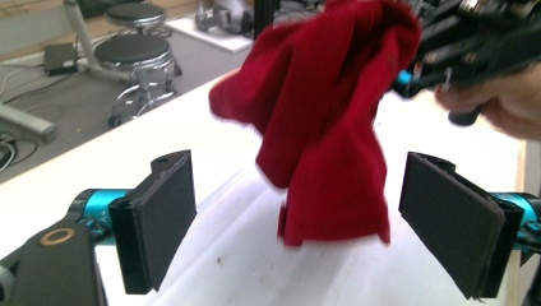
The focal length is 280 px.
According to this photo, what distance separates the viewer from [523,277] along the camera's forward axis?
30.9 cm

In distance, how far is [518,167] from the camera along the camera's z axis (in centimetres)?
44.8

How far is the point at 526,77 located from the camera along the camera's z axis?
19.5 centimetres

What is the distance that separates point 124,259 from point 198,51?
2.366 m

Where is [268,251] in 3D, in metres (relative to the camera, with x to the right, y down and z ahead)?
(-0.002, 0.111, 0.311)

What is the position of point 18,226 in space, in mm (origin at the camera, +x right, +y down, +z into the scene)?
(-292, 85, 318)

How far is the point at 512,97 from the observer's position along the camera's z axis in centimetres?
20.9

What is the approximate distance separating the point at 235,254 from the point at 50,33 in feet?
6.155

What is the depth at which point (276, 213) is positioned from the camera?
0.349m

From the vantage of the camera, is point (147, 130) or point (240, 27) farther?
point (240, 27)

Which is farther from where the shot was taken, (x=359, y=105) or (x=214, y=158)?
(x=214, y=158)

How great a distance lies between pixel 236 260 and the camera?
0.301 m

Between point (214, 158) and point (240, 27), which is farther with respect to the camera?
point (240, 27)

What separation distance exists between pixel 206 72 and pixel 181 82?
0.207 m

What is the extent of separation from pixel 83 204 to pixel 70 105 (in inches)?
74.11

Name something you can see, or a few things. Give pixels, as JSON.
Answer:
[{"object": "hat", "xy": [326, 115]}]

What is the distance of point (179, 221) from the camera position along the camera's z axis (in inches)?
3.56

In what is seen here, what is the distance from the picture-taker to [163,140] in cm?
46.2
